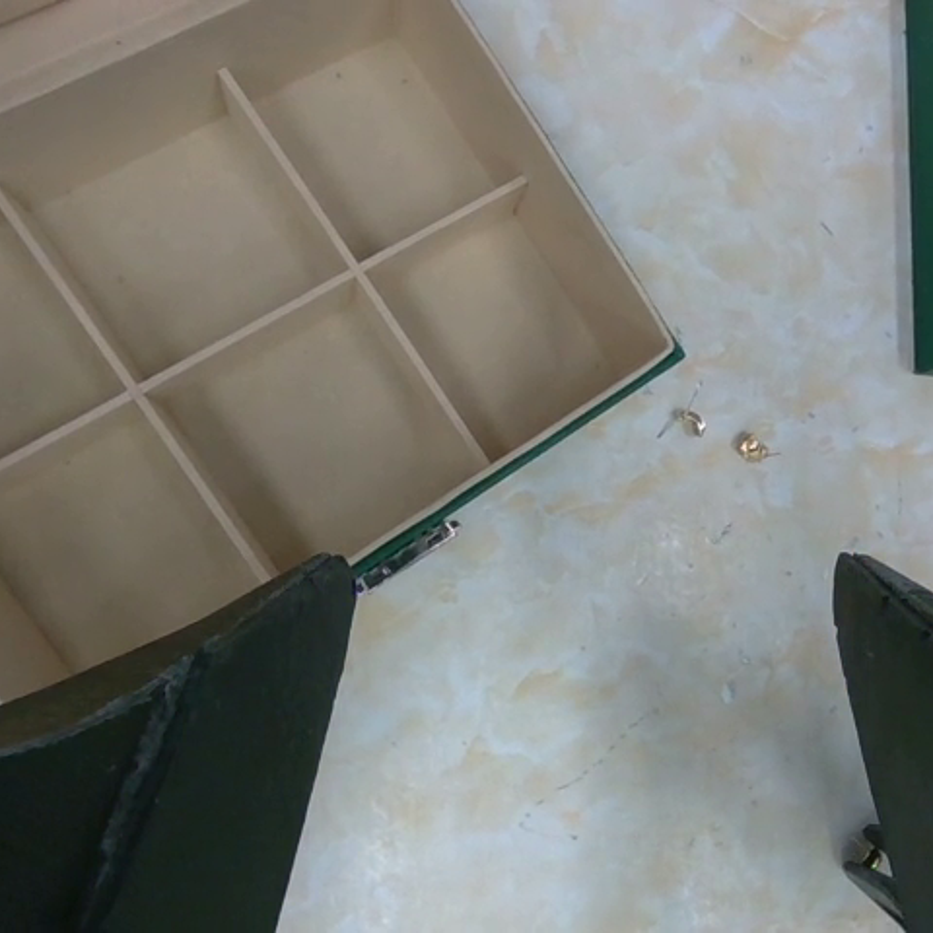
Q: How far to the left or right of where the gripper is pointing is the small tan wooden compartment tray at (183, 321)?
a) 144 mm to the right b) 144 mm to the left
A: b)
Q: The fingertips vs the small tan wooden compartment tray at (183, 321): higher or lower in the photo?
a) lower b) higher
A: a)
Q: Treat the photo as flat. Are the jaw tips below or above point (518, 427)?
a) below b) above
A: a)
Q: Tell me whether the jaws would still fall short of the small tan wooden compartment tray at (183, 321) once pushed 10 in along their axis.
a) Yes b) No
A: b)
